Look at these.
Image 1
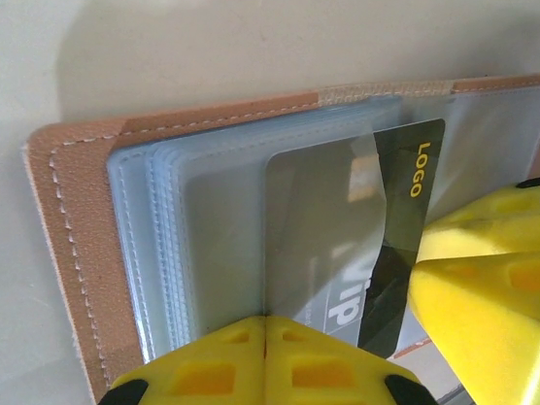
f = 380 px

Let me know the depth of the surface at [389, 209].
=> about 10.0 centimetres
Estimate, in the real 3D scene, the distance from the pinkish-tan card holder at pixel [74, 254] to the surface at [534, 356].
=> about 8.5 centimetres
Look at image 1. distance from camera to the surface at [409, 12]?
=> about 9.3 centimetres
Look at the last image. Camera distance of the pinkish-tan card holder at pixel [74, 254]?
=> about 6.8 centimetres
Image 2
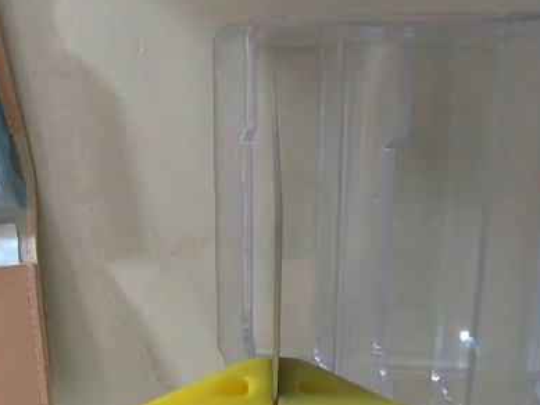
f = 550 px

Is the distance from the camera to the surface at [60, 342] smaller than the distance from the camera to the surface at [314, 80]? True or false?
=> false
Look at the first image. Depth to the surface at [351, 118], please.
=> about 8.1 centimetres
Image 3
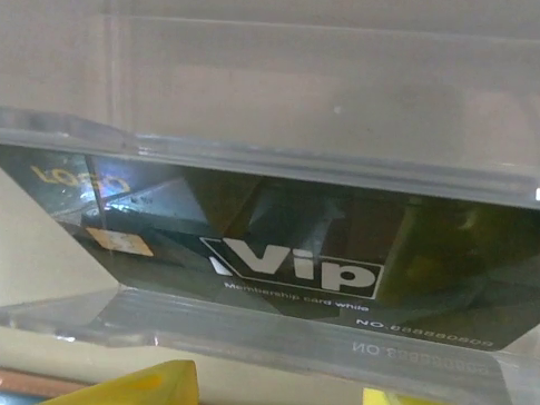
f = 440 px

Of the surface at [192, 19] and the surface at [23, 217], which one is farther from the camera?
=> the surface at [23, 217]
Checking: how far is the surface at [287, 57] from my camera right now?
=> about 9.5 centimetres
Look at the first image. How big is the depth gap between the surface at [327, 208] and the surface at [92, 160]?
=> about 2.4 centimetres
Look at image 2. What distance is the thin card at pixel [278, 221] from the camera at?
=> about 17.3 centimetres
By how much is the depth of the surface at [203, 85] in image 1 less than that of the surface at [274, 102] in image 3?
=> 2.4 centimetres
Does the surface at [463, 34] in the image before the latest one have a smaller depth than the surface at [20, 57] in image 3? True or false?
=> false
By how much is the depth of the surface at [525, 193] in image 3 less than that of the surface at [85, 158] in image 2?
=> 8.9 centimetres
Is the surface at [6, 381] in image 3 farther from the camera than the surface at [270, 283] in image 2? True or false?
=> false
